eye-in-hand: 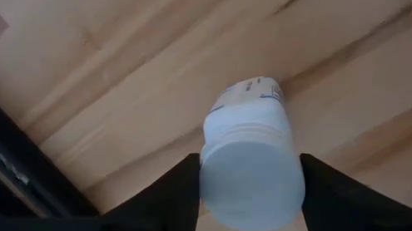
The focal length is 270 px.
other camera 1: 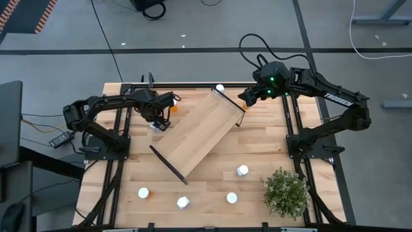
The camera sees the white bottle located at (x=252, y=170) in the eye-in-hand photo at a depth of 3.5 in.
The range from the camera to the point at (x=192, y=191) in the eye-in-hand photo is 3.4 in.
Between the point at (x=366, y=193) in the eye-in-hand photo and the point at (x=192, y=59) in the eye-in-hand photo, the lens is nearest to the point at (x=366, y=193) in the eye-in-hand photo.
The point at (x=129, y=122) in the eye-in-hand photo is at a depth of 7.5 in.
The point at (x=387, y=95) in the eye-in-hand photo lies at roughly 5.9 in from the camera.
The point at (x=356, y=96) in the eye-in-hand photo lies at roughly 6.1 in from the camera.
